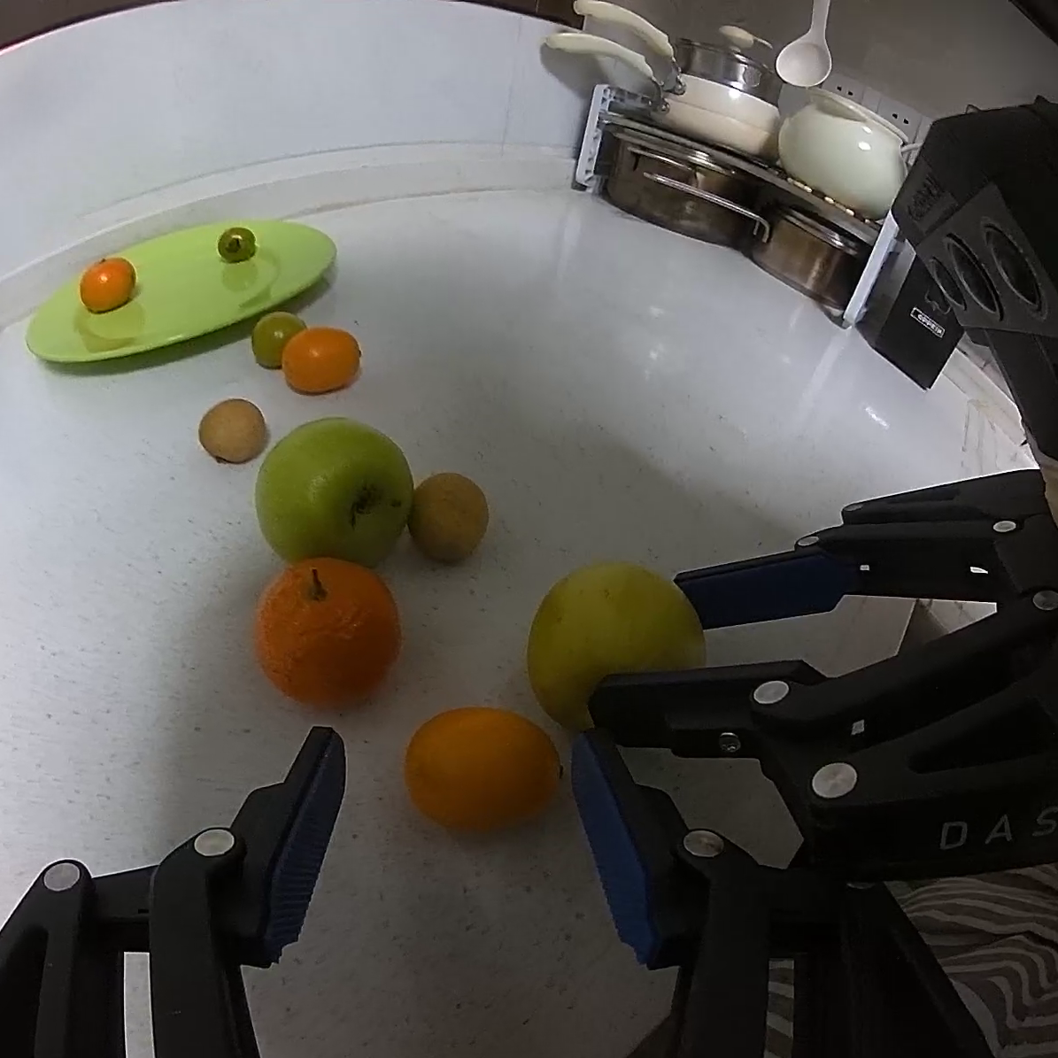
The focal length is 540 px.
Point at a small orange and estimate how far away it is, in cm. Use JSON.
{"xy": [482, 768], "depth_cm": 12.1}
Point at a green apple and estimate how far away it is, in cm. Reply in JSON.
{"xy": [334, 492], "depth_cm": 14.9}
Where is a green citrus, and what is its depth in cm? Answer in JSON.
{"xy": [276, 339], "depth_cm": 23.4}
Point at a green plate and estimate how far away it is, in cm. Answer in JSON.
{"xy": [286, 258], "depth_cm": 31.5}
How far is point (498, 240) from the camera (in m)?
0.392
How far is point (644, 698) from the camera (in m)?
0.114
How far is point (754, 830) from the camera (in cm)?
14.2
